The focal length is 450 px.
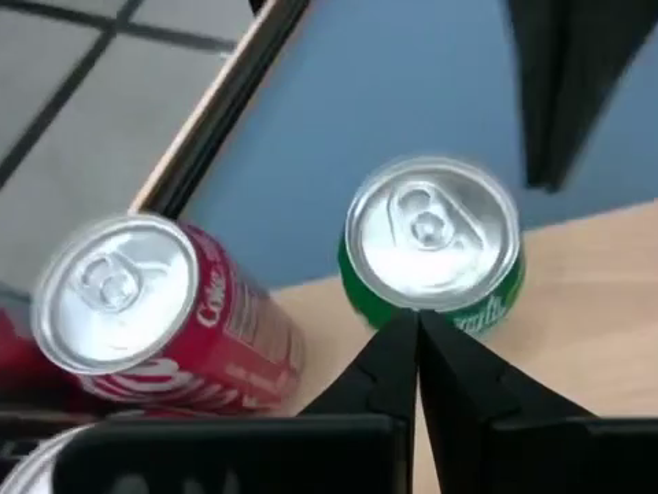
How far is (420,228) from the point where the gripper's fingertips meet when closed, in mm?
40

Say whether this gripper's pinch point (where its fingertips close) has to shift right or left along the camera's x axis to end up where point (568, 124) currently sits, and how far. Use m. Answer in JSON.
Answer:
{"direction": "right", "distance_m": 0.055}

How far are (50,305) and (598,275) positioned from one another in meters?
0.256

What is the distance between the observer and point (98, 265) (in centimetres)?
14.7

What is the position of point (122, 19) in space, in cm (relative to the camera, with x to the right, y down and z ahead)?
(-77.4, -85.8, 175.4)

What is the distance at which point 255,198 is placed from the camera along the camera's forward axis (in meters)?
0.358

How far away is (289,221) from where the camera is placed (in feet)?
1.125

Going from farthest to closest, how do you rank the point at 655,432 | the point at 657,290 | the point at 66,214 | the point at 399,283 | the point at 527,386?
1. the point at 66,214
2. the point at 657,290
3. the point at 399,283
4. the point at 527,386
5. the point at 655,432

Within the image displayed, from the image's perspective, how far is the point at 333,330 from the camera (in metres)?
0.252

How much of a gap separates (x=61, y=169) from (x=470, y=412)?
5.583 feet

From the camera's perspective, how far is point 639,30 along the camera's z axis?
0.121m

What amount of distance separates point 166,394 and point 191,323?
2.9 centimetres

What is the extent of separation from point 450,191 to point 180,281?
0.294ft

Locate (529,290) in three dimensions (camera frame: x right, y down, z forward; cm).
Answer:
(11.4, 2.4, 24.1)

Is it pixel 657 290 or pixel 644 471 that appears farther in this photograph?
pixel 657 290

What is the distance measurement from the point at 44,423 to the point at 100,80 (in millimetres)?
1756

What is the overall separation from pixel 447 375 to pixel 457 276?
62mm

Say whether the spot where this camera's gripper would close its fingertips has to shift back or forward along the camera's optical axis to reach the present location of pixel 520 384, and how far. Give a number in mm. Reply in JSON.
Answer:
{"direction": "back", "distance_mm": 43}

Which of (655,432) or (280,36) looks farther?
(280,36)

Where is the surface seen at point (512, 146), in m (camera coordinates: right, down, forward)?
(0.144, -0.079, 0.336)

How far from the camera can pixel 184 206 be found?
14.42 inches

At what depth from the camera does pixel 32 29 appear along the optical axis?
1.820 meters

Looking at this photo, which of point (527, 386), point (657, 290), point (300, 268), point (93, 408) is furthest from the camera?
point (300, 268)

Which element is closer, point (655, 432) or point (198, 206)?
point (655, 432)

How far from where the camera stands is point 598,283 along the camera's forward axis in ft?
0.775

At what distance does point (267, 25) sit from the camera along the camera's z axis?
1.339 feet

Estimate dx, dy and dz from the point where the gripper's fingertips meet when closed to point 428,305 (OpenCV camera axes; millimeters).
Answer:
(8, -3, 20)
